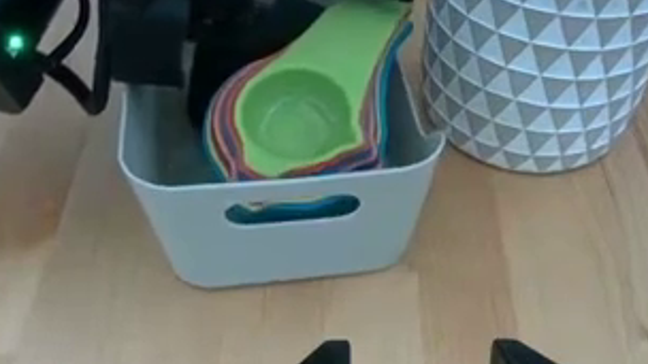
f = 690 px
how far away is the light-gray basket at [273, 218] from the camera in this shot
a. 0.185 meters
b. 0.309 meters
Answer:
b
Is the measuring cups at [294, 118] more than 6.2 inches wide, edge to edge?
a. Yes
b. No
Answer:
b
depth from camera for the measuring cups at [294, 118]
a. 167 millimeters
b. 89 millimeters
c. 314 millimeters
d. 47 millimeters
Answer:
c
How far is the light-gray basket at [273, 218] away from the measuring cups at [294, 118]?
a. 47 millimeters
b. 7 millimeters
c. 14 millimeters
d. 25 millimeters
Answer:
a
